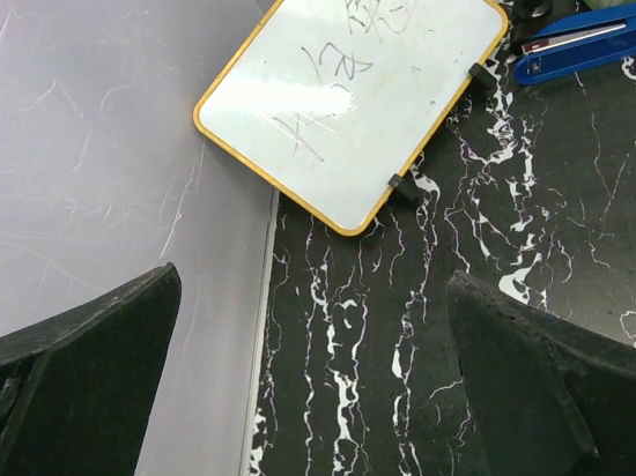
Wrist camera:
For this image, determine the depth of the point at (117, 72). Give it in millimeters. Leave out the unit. 365
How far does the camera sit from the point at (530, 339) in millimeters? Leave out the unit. 93
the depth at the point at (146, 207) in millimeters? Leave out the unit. 390
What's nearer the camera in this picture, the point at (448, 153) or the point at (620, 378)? point at (620, 378)
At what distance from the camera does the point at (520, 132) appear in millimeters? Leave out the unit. 461
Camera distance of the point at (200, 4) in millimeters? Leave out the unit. 472
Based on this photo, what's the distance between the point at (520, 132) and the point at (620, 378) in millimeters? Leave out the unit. 445
